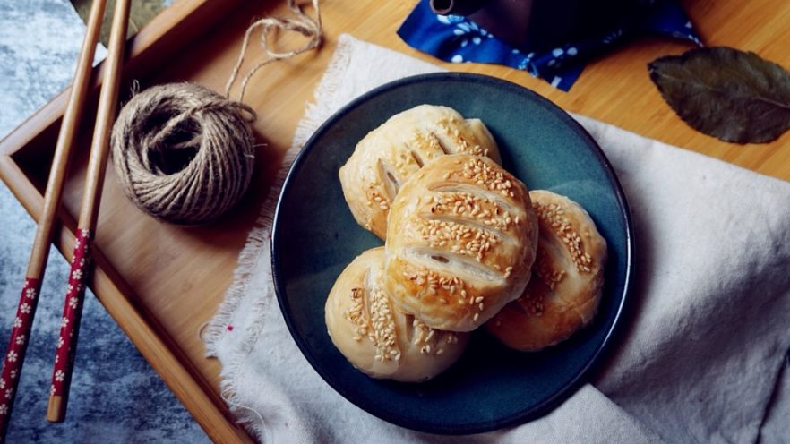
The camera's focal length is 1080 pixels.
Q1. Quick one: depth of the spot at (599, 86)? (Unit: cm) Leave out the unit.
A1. 62.8

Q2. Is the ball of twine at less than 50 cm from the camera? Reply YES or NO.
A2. NO

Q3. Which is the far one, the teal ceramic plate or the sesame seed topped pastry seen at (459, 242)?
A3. teal ceramic plate

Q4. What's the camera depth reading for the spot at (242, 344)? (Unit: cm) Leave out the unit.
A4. 62.2

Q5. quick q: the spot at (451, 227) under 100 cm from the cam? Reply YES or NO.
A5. YES

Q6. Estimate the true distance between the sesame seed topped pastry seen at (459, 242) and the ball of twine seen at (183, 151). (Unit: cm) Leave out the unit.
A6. 18.0

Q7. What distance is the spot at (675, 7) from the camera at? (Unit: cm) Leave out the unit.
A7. 62.0

